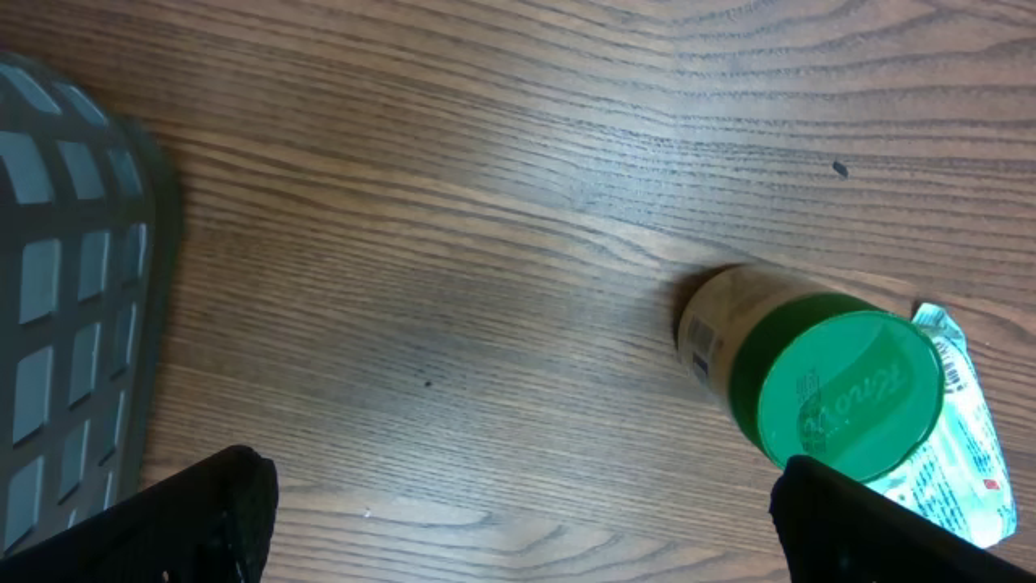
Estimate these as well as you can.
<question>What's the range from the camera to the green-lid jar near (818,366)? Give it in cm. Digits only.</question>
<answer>17.5</answer>
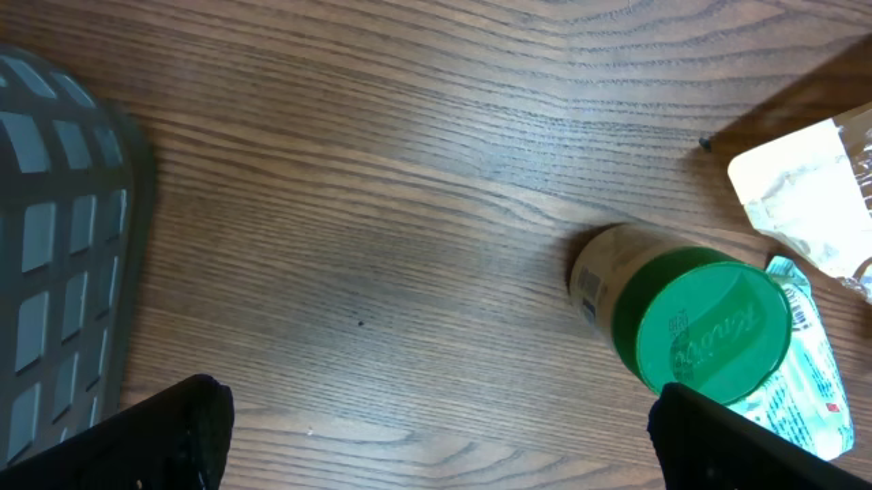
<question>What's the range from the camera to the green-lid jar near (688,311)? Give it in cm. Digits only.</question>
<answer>17.6</answer>
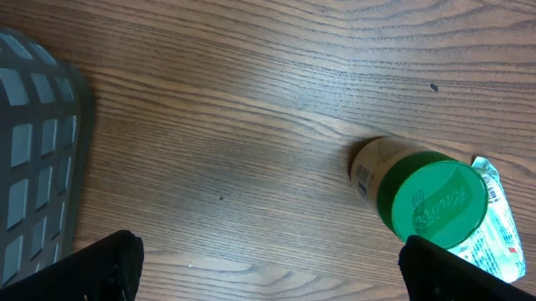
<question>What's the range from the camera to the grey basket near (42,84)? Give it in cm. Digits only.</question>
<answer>15.7</answer>
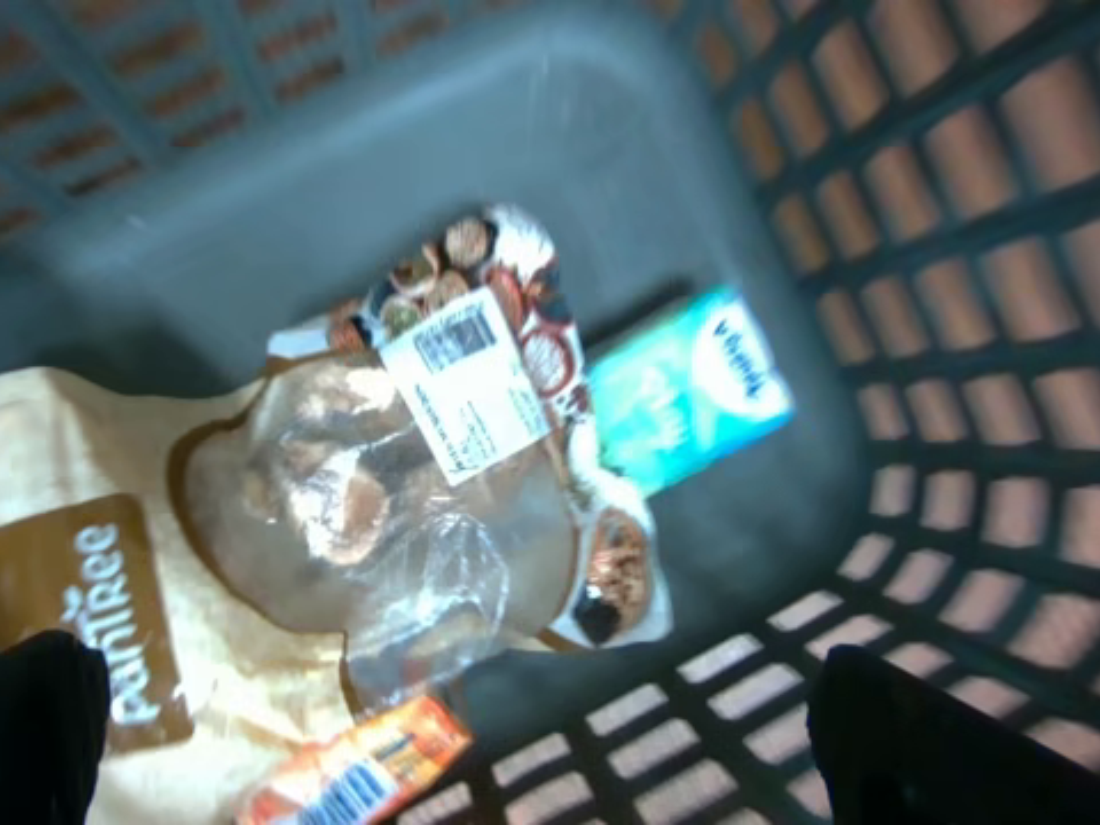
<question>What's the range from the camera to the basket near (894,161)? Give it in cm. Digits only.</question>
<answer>20.4</answer>
